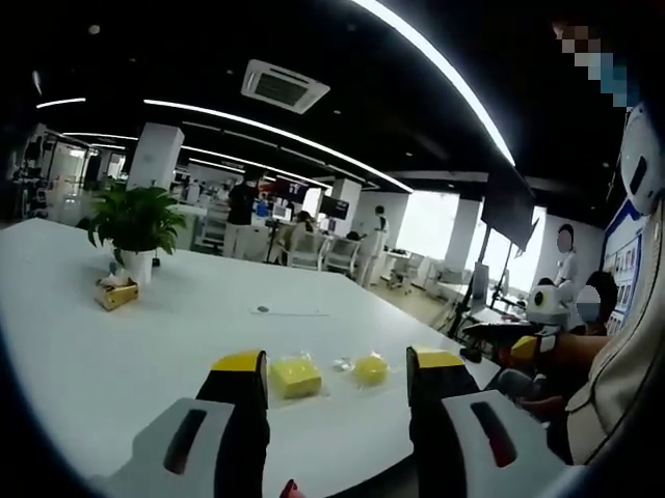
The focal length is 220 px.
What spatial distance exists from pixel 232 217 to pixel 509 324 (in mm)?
3147

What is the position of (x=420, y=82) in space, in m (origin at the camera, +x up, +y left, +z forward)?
(1.836, -0.920, 1.776)

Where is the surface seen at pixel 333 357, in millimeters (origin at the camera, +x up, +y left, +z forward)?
(-292, 10, 542)

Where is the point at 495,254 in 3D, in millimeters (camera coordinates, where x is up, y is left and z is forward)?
(-130, -3554, 4009)

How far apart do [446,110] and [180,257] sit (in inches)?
122.65

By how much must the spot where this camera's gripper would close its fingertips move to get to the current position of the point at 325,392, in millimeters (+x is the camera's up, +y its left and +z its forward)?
(-256, 21, 271)

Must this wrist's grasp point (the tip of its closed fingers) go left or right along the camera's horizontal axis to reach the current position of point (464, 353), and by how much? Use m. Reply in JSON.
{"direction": "right", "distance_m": 0.492}

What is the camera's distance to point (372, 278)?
4747mm

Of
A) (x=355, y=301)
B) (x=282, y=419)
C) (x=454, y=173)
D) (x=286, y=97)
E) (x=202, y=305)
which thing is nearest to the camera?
(x=282, y=419)

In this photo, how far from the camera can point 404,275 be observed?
491.1cm

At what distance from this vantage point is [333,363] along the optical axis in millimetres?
512

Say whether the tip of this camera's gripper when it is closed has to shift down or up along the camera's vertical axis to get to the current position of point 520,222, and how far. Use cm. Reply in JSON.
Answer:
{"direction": "up", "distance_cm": 19.2}

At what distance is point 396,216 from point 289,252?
4304 mm

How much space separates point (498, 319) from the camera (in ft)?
2.833

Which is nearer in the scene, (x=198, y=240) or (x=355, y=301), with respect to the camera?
(x=355, y=301)

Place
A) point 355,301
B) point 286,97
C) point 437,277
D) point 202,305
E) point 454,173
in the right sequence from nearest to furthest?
point 202,305 < point 355,301 < point 286,97 < point 454,173 < point 437,277

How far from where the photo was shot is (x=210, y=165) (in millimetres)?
5561

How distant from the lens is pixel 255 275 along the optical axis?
3.358 feet

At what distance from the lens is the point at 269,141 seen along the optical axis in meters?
5.154

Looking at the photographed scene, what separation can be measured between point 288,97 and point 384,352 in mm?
2884

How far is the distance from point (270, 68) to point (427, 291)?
5.392 meters

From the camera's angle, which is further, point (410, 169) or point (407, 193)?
point (407, 193)

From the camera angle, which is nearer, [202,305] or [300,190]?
[202,305]

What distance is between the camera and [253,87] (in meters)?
2.060

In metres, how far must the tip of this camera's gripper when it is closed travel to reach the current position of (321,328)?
0.606

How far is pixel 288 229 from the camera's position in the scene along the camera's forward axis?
321.3 centimetres

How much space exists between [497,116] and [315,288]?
271.0 cm
